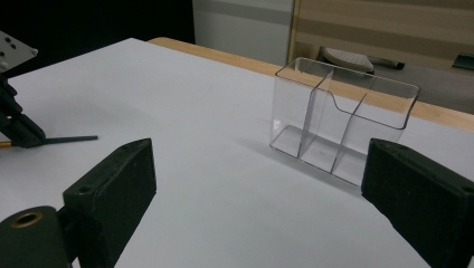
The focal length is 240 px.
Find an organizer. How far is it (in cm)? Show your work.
Location: (316, 86)
Edges: (272, 107), (398, 138)
Apparent span = √((398 − 272)² + (138 − 107)²) = 130 px
Real span ≈ 12.4 cm
Depth = focal length × real span / apparent span = 240 × 12.4 / 130 = 22.9 cm
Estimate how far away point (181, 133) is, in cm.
33.7
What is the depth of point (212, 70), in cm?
49.0
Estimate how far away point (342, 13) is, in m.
1.24
